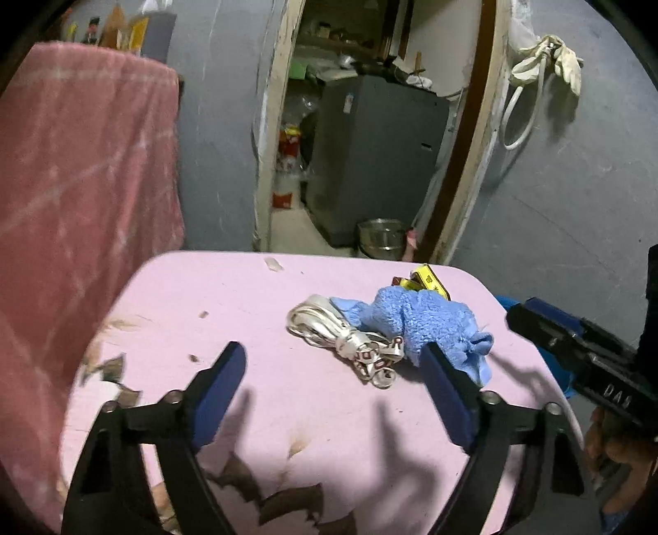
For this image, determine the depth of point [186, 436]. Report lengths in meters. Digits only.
0.052
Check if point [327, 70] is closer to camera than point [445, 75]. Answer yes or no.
No.
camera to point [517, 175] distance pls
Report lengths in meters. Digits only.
0.675
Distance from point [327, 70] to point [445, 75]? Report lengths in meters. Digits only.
0.795
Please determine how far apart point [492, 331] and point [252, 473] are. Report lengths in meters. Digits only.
0.270
